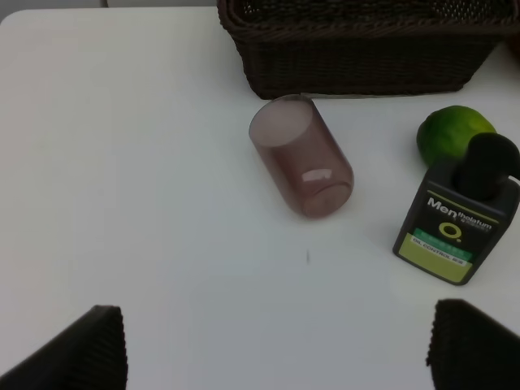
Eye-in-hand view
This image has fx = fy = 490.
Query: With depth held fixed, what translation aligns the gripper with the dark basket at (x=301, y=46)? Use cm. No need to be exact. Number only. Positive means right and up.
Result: [+3, +2]
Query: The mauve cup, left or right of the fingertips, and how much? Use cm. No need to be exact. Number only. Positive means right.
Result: +4
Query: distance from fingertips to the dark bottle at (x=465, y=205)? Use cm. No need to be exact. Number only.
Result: 25
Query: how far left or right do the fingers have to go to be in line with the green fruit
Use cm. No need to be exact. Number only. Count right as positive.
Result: +16
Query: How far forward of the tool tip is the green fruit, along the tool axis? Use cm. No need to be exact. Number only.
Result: 33
